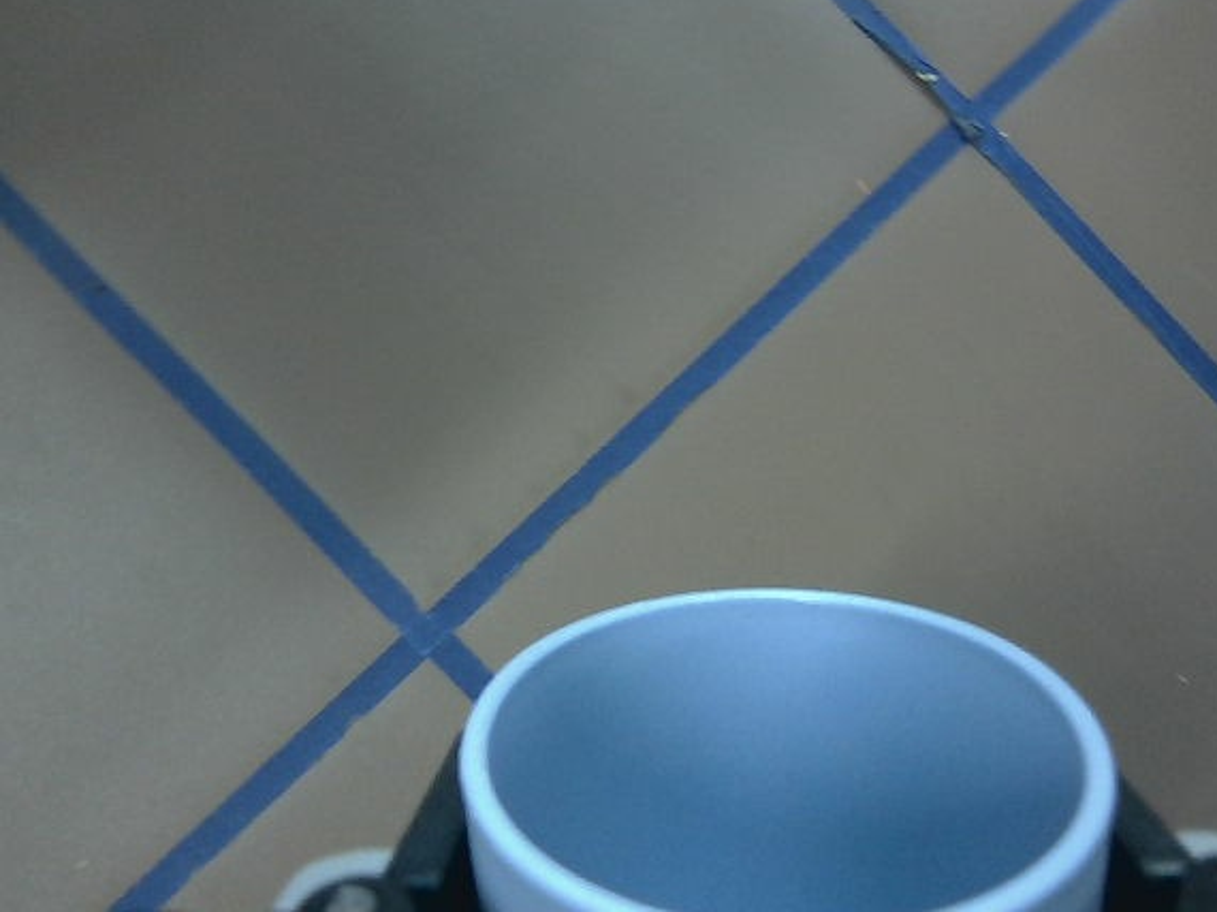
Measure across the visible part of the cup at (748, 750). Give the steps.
Actual size ≈ 9.0 cm
Endpoints: (462, 750), (1109, 750)
Size in pixels = 1109 − 462 = 647 px
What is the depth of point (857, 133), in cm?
32.6
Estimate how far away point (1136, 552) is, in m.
0.323
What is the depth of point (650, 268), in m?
0.313
